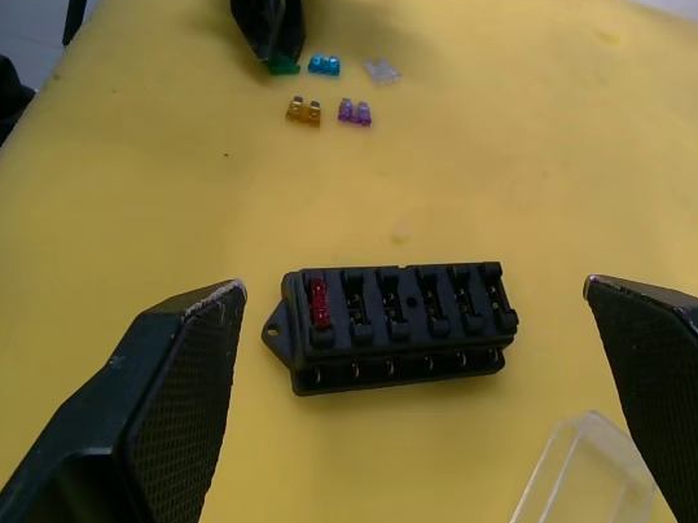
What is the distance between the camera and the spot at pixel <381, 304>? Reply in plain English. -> Approximately 196 millimetres.
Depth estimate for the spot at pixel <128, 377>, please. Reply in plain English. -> 65 millimetres from the camera.
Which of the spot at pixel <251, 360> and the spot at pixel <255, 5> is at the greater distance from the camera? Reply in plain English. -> The spot at pixel <255, 5>, by depth.
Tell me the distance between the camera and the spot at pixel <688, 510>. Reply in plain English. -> Approximately 71 millimetres.
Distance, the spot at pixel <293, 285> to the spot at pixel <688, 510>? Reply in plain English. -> Straight line: 147 millimetres.
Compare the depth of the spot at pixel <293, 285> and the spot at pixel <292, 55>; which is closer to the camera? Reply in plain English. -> The spot at pixel <293, 285>, by the look of it.
